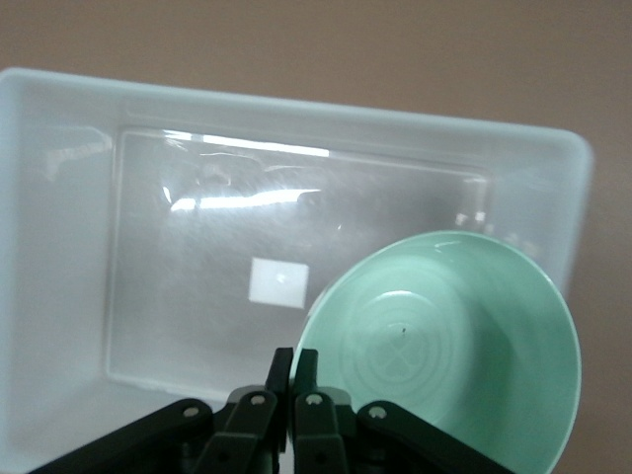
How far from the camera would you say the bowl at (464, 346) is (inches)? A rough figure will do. Maybe 8 inches.
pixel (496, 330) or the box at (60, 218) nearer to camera Pixel (496, 330), it seems.
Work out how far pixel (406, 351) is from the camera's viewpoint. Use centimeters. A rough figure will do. The depth is 20 centimeters.
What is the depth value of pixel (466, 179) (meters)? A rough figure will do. 0.29 meters.
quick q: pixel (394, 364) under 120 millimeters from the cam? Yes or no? No
